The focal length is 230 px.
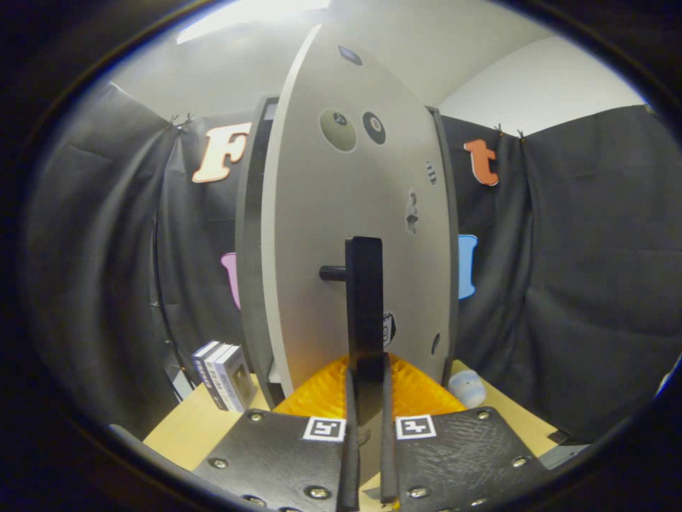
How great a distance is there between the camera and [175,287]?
81.6 cm

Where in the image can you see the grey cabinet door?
(340, 213)

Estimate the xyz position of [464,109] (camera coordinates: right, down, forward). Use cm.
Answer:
(114.6, -172.1, 164.4)

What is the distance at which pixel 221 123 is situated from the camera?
2.754ft

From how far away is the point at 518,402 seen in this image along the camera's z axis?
2.790 ft

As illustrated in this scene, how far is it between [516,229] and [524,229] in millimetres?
81

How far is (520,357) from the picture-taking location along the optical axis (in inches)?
37.80

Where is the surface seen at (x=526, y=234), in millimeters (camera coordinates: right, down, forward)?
(1001, -152, 978)

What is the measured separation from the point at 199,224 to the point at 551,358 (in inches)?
72.52

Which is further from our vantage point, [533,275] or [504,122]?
[504,122]

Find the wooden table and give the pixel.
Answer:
(197,427)

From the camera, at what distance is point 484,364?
41.05 inches

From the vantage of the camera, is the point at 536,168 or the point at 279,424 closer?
the point at 279,424

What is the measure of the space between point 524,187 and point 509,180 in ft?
0.388

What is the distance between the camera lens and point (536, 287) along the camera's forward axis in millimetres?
926

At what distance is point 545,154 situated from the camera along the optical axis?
808mm

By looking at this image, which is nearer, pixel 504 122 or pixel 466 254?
pixel 466 254

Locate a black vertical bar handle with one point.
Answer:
(364, 299)

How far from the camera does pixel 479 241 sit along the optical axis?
3.293ft

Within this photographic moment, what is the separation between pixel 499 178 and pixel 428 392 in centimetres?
132.7
